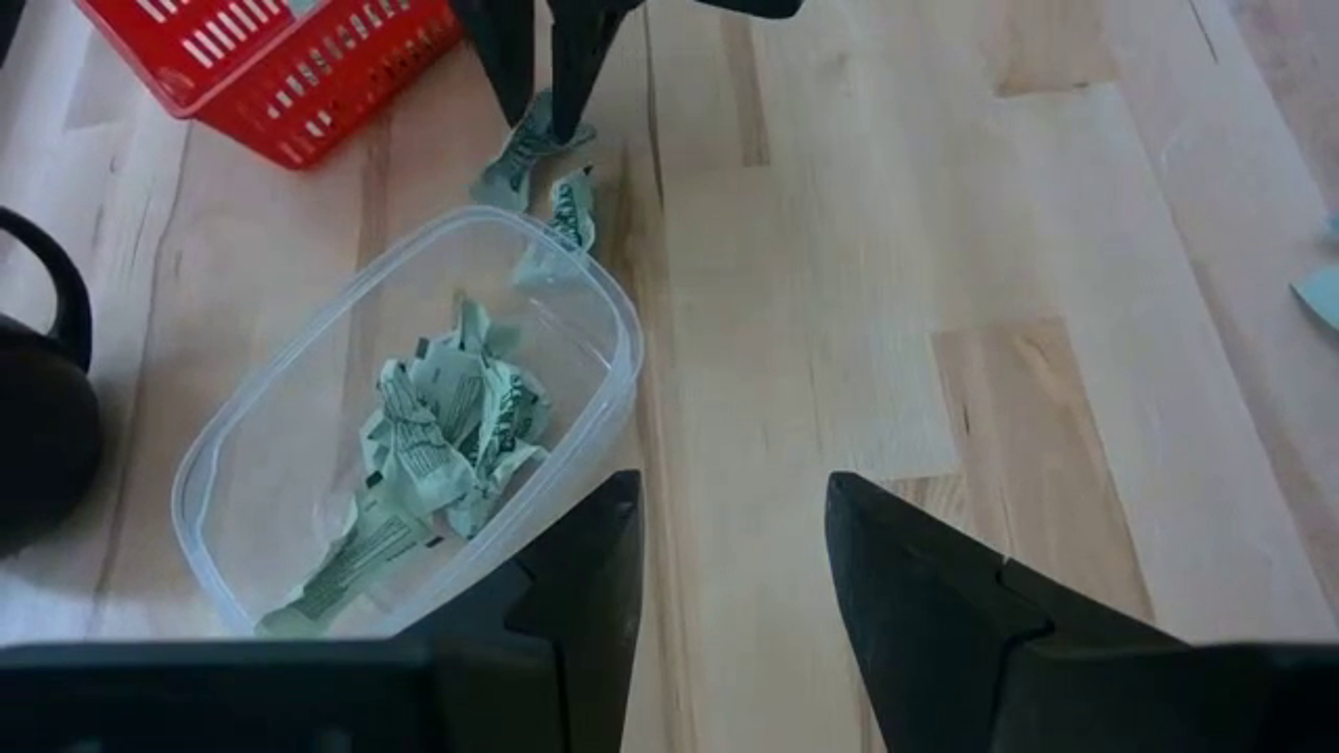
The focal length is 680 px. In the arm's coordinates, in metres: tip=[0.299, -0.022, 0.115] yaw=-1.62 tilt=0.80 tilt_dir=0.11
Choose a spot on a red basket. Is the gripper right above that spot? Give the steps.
Red basket: pixel (277, 76)
Going straight down, the gripper lands at: (766, 596)
Gap right in the image ≈ -0.178 m
Gap up in the image ≈ 0.190 m
Image right, in the arm's axes = (cos(yaw), sin(yaw)) = (cos(-1.62), sin(-1.62)) = (-0.049, -0.999)
Image up, in the arm's axes = (-sin(yaw), cos(yaw)) = (0.999, -0.049)
Move = gap right × image right + gap up × image up = -0.178 × (-0.049, -0.999) + 0.190 × (0.999, -0.049) = (0.199, 0.169) m
Goal = tip + move = (0.299, -0.022) + (0.199, 0.169) = (0.498, 0.147) m
Distance to move = √(0.199² + 0.169²) = 0.261 m
Lined up (within 0.02 m)? 0.261 ≥ 0.02, so no
